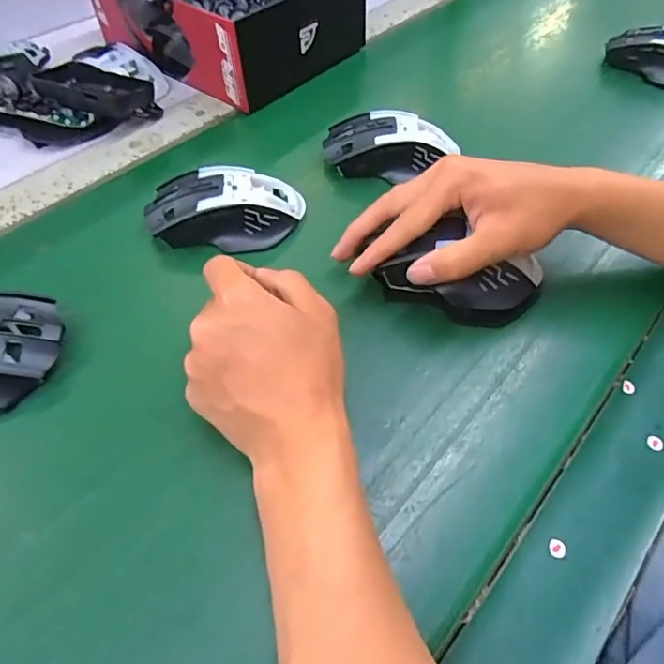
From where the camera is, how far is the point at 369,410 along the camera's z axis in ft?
1.067

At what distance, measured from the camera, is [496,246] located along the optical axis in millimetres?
307

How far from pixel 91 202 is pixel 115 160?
54 mm

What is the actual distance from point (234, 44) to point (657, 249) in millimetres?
373

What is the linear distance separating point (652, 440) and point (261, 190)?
29.8 cm

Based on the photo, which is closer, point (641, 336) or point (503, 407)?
point (503, 407)

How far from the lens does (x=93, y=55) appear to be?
51.5 cm

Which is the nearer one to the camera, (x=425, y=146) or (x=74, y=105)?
(x=425, y=146)

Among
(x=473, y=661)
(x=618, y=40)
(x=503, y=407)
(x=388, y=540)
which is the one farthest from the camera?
(x=618, y=40)

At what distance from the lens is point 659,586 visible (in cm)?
41.0

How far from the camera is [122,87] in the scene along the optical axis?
48.8 centimetres

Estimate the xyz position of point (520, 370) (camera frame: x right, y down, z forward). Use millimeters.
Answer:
(117, 22, 333)

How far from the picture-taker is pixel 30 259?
15.62 inches

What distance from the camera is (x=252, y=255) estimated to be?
1.293ft

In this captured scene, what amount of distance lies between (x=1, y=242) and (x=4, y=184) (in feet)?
0.259

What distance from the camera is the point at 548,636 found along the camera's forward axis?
0.256 m

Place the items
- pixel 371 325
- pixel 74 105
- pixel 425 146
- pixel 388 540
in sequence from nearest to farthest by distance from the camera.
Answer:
pixel 388 540
pixel 371 325
pixel 425 146
pixel 74 105

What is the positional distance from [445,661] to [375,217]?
0.794ft

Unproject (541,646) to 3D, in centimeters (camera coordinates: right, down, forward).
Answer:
(9.3, 13.5, 25.4)

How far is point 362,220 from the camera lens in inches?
14.11

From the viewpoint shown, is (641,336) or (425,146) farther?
(425,146)

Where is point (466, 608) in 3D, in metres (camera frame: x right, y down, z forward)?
(0.063, 0.125, 0.266)

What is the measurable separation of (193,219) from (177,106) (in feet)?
0.655
